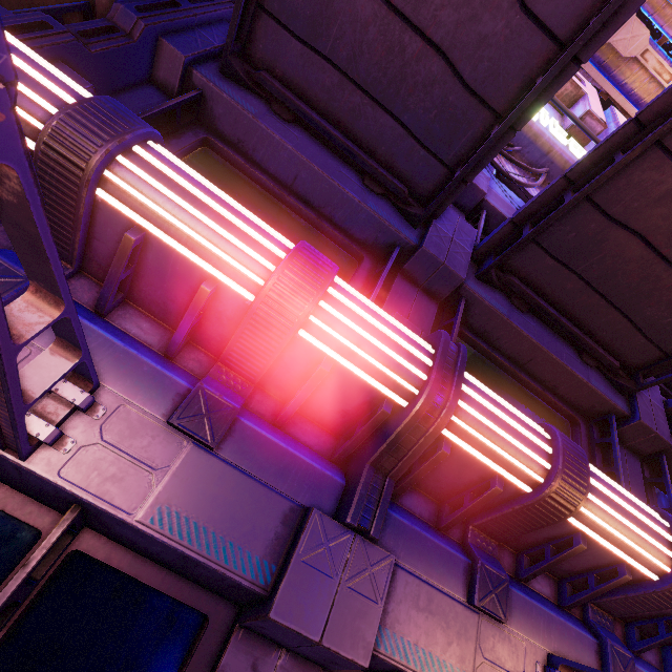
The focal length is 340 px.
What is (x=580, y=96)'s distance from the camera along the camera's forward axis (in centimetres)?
888

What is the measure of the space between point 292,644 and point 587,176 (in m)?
6.13

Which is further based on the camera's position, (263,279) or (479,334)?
(479,334)

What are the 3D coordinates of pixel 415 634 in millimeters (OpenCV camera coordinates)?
(665, 2506, 2818)

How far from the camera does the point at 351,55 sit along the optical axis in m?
4.56

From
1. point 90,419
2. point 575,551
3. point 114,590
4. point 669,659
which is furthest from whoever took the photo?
point 669,659

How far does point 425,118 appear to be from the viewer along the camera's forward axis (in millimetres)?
4750

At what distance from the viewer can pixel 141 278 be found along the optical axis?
2.90 meters

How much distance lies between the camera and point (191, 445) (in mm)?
2664

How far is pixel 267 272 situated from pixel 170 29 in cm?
437

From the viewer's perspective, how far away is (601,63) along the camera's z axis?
1173 cm

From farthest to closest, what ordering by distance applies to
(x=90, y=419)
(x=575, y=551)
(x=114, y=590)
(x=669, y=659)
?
1. (x=669, y=659)
2. (x=575, y=551)
3. (x=114, y=590)
4. (x=90, y=419)

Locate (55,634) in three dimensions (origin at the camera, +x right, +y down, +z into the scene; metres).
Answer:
(-2.00, 2.13, 2.40)

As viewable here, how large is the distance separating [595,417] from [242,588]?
22.0ft

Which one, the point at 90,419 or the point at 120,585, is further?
the point at 120,585

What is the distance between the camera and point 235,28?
4.48 meters

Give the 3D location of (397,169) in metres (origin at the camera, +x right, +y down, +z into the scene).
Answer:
(0.97, -2.63, 5.31)

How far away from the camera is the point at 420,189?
5391 millimetres

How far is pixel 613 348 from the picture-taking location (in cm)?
608

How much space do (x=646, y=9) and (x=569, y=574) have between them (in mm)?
16145

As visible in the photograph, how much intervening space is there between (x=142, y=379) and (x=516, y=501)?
143 inches

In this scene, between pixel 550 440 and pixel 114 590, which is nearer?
pixel 114 590

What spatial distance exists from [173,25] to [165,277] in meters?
4.12
